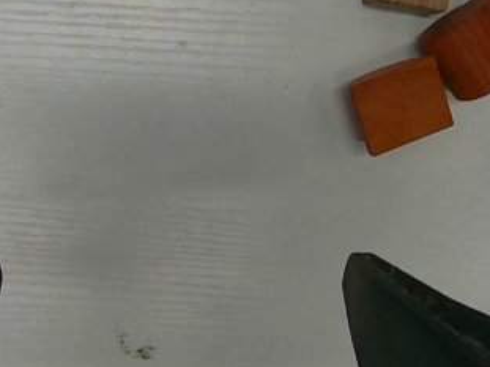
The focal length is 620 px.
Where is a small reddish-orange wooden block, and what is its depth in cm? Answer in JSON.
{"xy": [400, 104], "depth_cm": 23.8}
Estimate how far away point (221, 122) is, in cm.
24.9
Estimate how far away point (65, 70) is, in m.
0.239
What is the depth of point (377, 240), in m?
0.266
